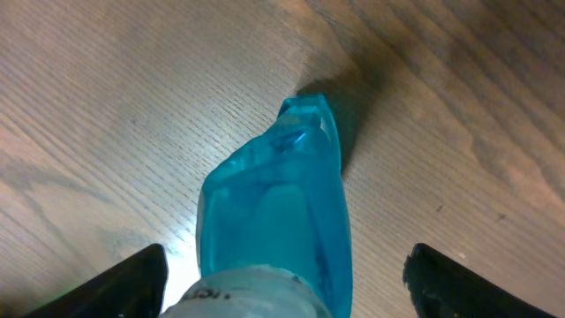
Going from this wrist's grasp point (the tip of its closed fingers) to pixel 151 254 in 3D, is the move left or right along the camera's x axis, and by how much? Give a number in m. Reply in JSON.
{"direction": "left", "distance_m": 0.041}

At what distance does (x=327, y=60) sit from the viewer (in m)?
0.171

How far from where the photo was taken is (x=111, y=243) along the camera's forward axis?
0.237 m

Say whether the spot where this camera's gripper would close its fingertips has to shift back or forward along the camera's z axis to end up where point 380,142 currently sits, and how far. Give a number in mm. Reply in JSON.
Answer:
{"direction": "forward", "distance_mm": 84}

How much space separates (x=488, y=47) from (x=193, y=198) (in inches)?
8.21

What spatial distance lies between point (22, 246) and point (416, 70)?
0.349m

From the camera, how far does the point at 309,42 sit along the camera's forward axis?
17.0 centimetres

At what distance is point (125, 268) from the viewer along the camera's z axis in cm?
7.8

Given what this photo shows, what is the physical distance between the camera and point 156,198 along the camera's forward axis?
0.217 meters

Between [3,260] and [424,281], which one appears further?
[3,260]

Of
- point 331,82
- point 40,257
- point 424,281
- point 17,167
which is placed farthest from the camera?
point 40,257

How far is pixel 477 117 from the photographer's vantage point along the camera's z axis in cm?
16.6

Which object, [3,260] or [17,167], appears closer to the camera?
[17,167]

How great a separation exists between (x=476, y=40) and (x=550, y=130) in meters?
0.068

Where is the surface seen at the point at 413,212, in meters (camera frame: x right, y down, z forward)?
(0.085, 0.035, 0.188)

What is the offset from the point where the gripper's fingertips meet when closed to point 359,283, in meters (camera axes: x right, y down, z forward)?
(0.056, 0.058, 0.115)

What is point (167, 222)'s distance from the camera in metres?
0.222

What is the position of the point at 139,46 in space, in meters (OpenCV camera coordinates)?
(-0.095, -0.074, 0.187)

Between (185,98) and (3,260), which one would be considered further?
(3,260)

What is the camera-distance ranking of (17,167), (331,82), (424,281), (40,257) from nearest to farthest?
(424,281) < (331,82) < (17,167) < (40,257)

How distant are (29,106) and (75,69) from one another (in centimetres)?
5.3

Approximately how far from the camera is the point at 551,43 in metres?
0.151

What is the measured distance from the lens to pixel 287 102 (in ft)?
0.575

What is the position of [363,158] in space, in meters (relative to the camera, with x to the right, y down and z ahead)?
(0.050, -0.001, 0.184)

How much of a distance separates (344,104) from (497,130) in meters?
0.090

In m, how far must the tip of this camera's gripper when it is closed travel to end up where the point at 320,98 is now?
0.106

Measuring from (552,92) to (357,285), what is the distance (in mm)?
170
